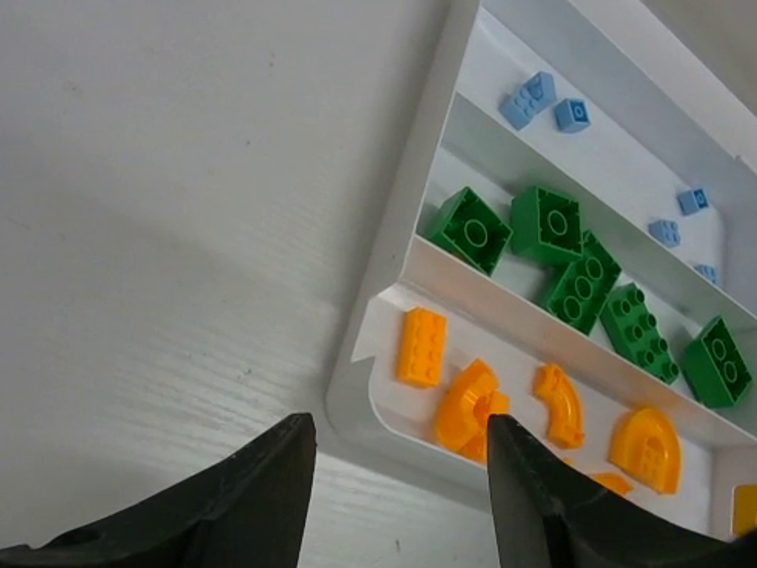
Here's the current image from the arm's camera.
Where is the small blue brick at (571, 111) left-right relative to the gripper fingers, and how far? Answer in cm.
right: 8.7 centimeters
Work out how far left or right the shallow white plastic tray at (642, 152) is from the claw. Answer in cm.
right: 14.7 centimeters
tcp to the light blue brick at (694, 198) along the approach axis, how far
Answer in cm.
approximately 25.9 centimeters
would 50 centimeters of forward travel leave the gripper short of the small blue brick at (571, 111)
no
